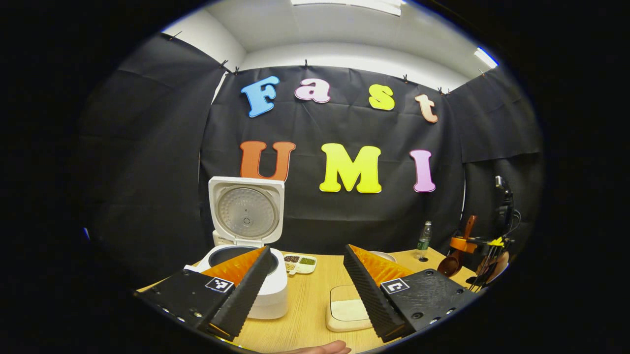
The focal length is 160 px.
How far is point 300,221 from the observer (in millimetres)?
766

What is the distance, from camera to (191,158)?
0.660 metres

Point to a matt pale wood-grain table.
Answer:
[305, 300]

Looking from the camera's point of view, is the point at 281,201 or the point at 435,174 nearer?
the point at 281,201

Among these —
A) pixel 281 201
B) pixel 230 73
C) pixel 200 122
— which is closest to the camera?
pixel 281 201

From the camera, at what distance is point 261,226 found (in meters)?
0.445

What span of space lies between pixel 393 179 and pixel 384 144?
0.228 metres

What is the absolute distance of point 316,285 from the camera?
39.9cm

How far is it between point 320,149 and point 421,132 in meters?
0.641

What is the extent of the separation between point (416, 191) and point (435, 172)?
19.4 centimetres

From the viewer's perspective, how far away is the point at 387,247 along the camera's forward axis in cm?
75.1

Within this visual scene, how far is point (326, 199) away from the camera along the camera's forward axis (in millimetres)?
782

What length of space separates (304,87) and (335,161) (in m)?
0.563

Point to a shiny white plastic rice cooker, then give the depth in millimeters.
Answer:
[246,236], 439 millimeters

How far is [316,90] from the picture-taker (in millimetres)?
813

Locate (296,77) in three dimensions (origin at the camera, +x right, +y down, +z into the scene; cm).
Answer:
(-12.3, -76.4, 81.8)

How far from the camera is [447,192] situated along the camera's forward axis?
680mm

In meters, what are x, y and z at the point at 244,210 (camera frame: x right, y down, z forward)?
(-0.209, 0.104, 0.425)

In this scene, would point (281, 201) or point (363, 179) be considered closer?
point (281, 201)
